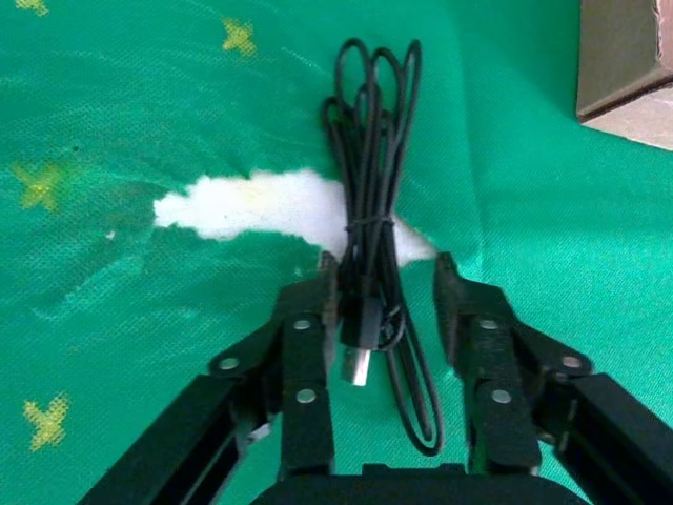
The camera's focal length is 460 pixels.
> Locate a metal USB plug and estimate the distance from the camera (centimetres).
(358, 363), 24 cm
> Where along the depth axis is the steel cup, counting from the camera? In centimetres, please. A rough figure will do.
I'd need a view that shows the steel cup, and this one doesn't.
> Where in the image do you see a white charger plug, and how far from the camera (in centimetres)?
I can't spot any white charger plug.
